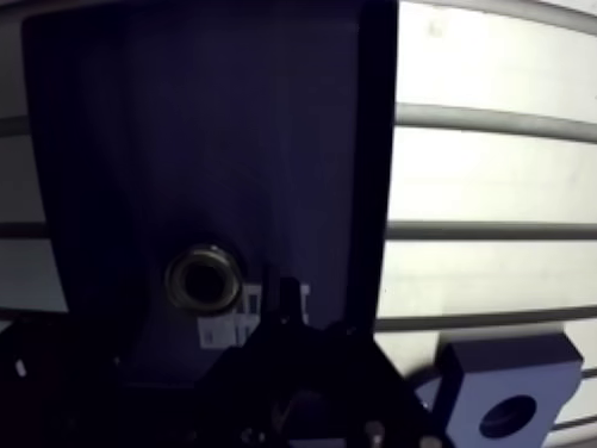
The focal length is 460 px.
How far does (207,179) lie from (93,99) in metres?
0.056

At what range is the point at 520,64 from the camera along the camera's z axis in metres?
0.164

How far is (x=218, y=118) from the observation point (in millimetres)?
165

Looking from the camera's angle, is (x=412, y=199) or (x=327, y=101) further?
(x=412, y=199)

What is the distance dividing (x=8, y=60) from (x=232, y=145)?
105mm

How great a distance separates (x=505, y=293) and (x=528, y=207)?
0.046 m

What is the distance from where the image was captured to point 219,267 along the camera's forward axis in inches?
6.95

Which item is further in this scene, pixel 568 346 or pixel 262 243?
pixel 568 346

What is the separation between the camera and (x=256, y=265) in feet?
0.622

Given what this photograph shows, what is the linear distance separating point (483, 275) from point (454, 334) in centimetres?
3.5

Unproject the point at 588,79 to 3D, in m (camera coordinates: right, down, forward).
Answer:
(0.129, -0.065, 0.166)

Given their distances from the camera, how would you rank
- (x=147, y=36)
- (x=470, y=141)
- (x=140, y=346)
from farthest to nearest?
(x=140, y=346) > (x=470, y=141) > (x=147, y=36)

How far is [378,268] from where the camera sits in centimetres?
17.8

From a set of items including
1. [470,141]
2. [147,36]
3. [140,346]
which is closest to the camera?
[147,36]

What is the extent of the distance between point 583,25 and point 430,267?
0.134 metres

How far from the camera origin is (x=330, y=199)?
0.590 feet

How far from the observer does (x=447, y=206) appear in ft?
0.619

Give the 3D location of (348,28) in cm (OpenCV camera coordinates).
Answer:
(1.8, -7.1, 15.4)

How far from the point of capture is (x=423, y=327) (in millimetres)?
217

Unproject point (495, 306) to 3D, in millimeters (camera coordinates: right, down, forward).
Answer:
(98, 41, 211)

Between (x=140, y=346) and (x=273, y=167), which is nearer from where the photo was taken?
(x=273, y=167)

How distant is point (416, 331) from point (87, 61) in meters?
0.190

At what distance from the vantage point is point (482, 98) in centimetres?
17.0
